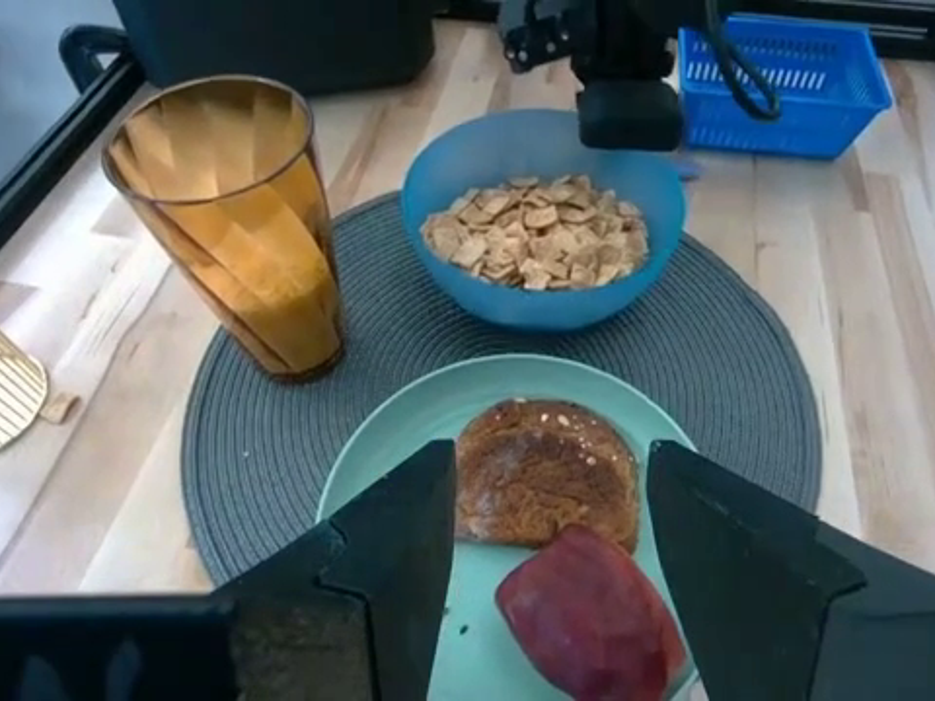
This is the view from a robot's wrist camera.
<question>sideways move needed to align with the amber tumbler?</question>
<answer>Left: 0.119 metres.</answer>
<question>would 0.3 metres of forward travel leave the gripper short of the red fruit</question>
<answer>No.</answer>
<question>In the gripper's own frame, what is the left/right and up/down move toward the red fruit?</question>
<answer>Right: 0.028 metres, down: 0.129 metres.</answer>
<question>What's the approach distance from the fingertips to the toast slice?</question>
<answer>0.189 metres.</answer>
<question>In the direction the fingers point, how far is the amber tumbler ahead of the jaws?</question>
<answer>0.172 metres.</answer>
<question>Up or down, going by the wrist camera, to point the end effector at the amber tumbler?</question>
<answer>Up.</answer>
